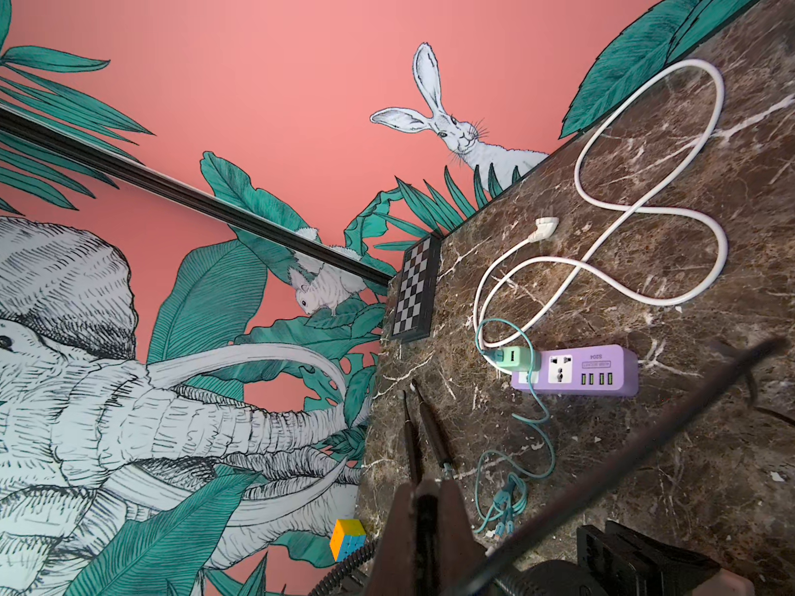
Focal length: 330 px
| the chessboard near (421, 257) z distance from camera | 0.84 m |
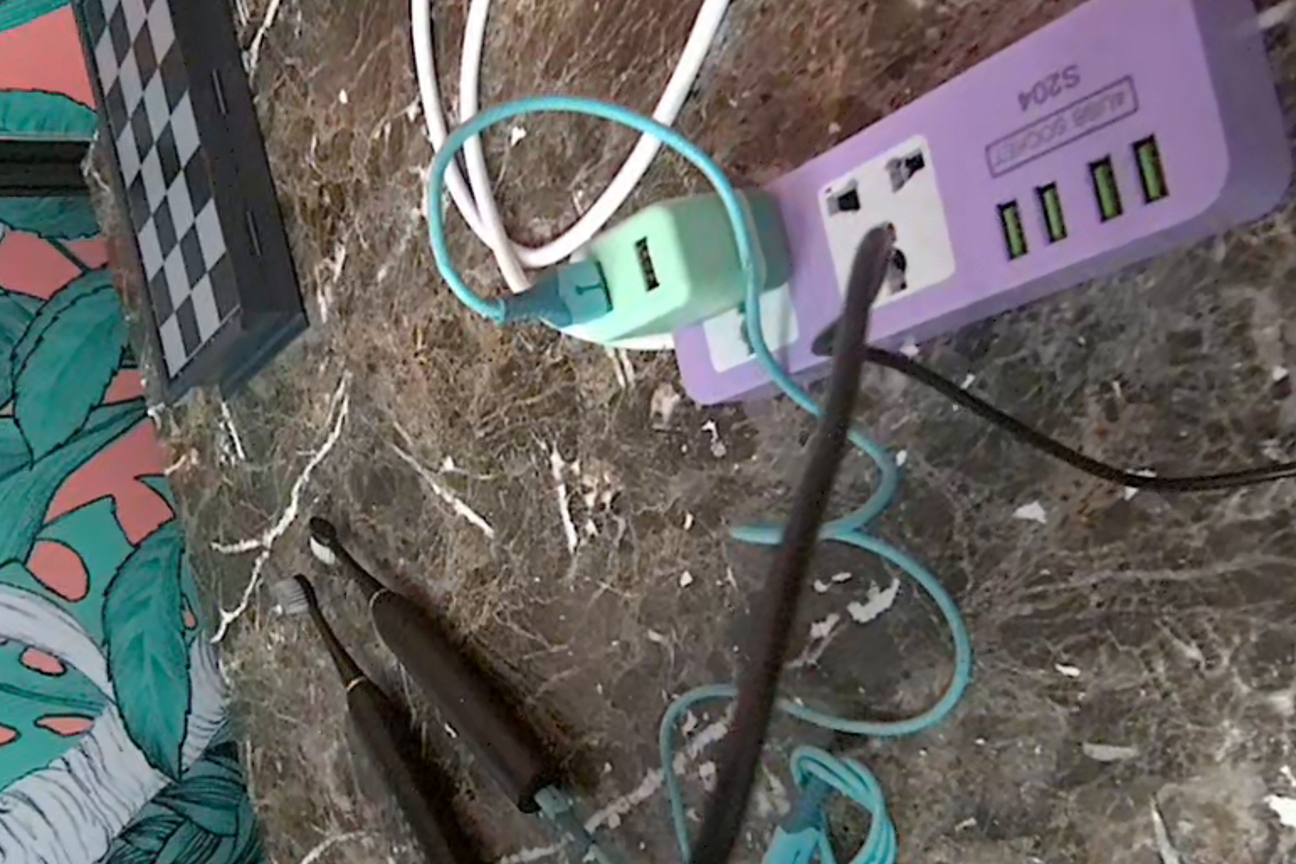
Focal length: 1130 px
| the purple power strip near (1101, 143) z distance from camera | 0.24 m |
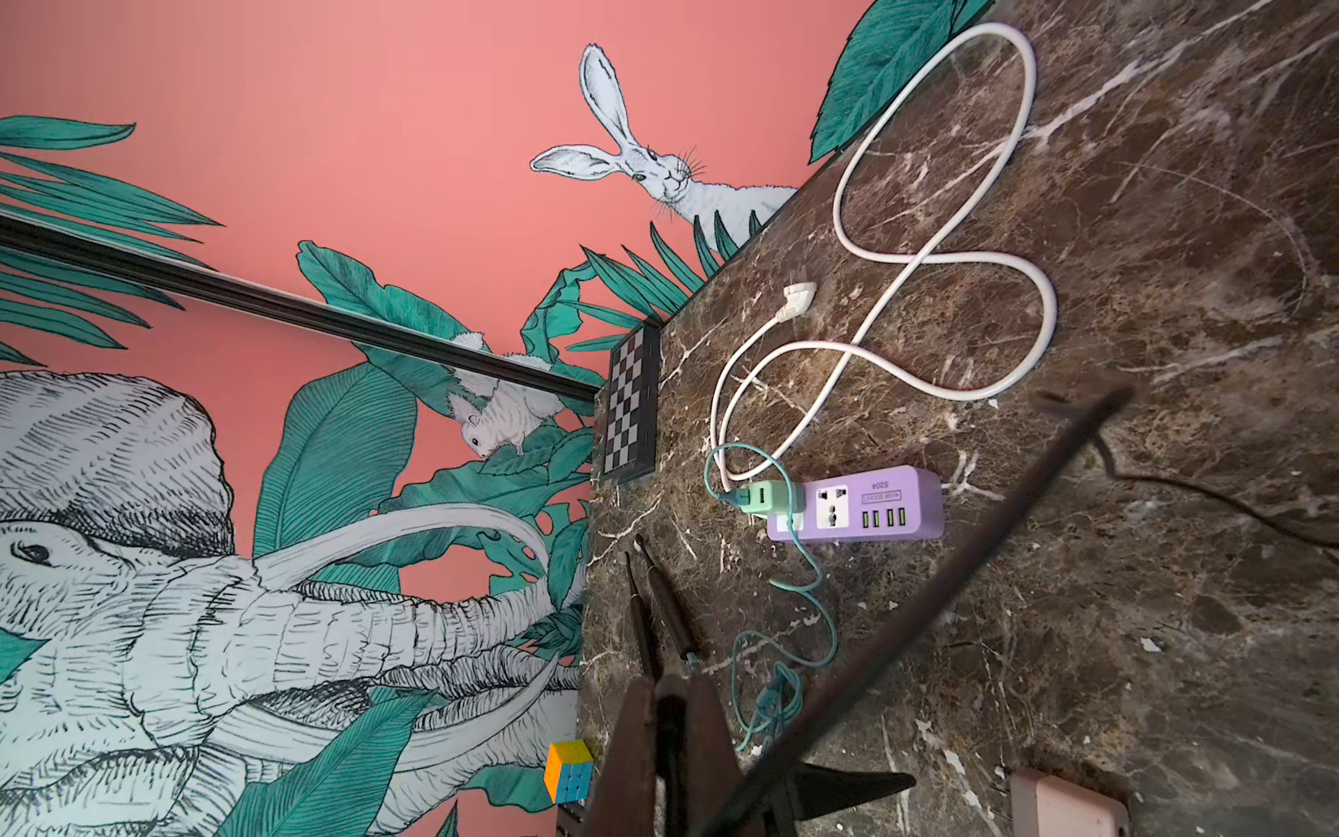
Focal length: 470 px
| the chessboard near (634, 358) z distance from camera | 0.81 m |
